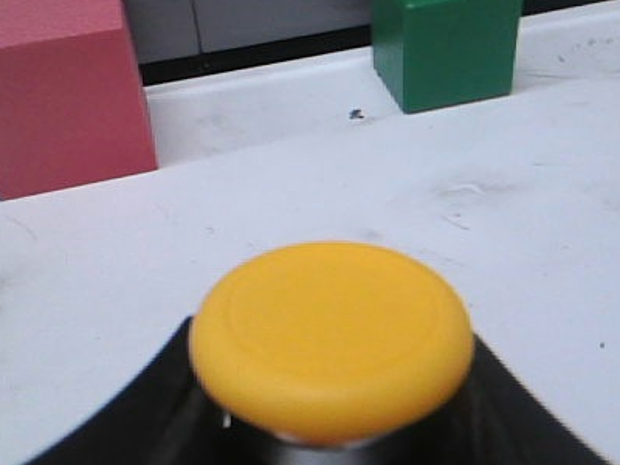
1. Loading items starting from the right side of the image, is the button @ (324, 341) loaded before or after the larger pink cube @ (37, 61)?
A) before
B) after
A)
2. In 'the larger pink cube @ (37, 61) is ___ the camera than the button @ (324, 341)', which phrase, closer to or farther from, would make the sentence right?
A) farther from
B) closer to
A)
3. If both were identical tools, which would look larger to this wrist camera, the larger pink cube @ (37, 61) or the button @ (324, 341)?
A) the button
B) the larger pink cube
A)
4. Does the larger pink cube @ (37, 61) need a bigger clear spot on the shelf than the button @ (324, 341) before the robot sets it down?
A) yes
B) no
A)
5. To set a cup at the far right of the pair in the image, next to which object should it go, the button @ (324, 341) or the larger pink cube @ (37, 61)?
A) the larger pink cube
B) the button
B)
